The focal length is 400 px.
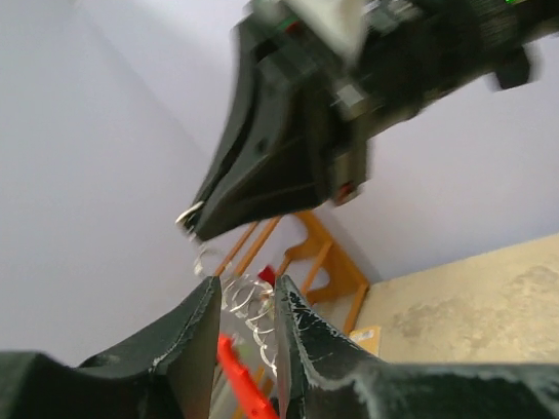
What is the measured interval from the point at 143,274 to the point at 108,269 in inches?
2.71

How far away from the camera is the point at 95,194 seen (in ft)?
2.52

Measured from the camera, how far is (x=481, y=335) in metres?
0.62

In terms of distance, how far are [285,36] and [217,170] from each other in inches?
3.15

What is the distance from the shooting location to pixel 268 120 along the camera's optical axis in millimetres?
184

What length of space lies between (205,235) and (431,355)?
1.831 ft

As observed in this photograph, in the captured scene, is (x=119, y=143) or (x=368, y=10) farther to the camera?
(x=119, y=143)

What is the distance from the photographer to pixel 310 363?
7.4cm

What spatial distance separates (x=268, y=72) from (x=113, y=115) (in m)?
0.79

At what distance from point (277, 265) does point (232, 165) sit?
0.77 metres

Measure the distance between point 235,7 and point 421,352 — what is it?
2.298 ft

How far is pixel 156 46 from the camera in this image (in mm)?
868

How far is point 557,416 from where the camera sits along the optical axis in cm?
3.2

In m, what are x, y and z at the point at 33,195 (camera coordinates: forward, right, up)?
(0.689, -0.435, 0.025)

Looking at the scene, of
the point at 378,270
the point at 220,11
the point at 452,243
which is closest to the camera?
the point at 220,11

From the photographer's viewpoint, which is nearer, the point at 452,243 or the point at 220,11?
the point at 220,11

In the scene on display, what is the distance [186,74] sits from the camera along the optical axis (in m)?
0.88

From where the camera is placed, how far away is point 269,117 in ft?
0.60

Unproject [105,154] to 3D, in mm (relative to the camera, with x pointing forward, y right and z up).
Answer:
(810, -358, 113)

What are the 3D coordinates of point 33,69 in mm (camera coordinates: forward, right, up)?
(766, -481, 274)

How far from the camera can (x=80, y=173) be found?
76.0 cm

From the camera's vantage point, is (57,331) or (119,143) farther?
(119,143)

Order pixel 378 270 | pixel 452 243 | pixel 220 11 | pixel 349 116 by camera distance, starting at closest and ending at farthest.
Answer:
pixel 349 116 → pixel 220 11 → pixel 452 243 → pixel 378 270
